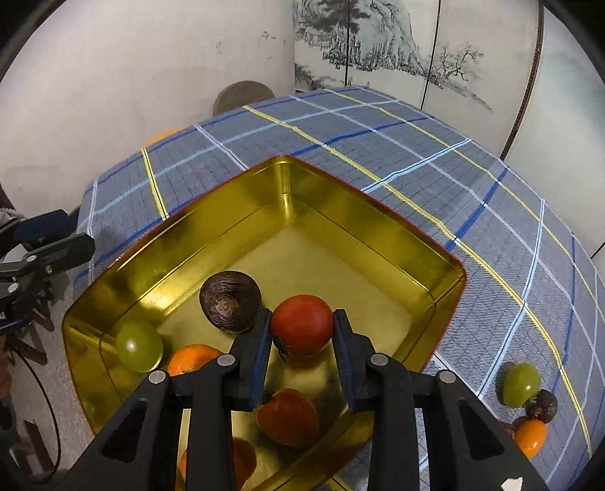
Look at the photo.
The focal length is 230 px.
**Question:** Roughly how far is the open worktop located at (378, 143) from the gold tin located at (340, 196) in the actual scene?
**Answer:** 0.19 metres.

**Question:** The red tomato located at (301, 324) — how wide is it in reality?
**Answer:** 0.03 metres.

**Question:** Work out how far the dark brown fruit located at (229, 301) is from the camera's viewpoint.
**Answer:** 0.14 metres.

